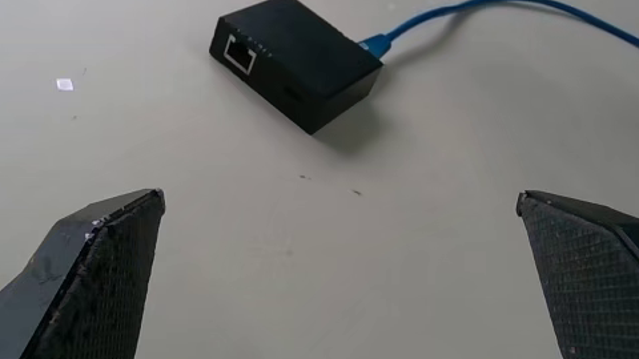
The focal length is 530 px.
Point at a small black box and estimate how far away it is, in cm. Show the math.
Pixel: (277, 45)
Edges: (238, 12), (353, 104)
Apparent size = √((353 − 238)² + (104 − 12)²) = 147 px
True size ≈ 6.1 cm
Distance = focal length × true size / apparent size = 530 × 6.1 / 147 = 22.0 cm
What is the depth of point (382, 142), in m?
0.224
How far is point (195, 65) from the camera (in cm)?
21.9
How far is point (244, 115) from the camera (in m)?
0.209
